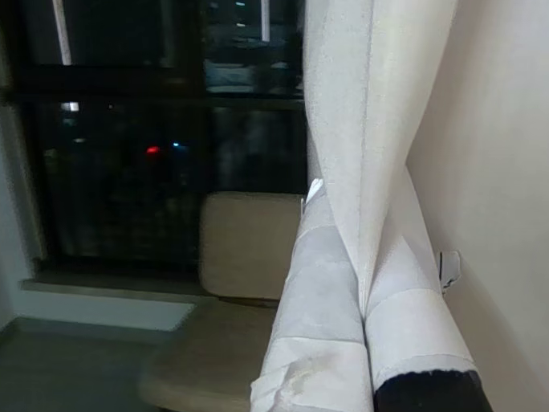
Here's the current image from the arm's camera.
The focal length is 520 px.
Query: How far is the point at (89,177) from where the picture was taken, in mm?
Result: 2148 mm
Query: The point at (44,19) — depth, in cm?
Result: 194.3 cm
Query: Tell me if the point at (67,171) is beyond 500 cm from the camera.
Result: Nope
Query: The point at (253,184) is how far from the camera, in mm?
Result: 2011 mm
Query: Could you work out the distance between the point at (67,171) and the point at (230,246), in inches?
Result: 31.9 in
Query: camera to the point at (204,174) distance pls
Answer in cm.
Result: 204.2 cm
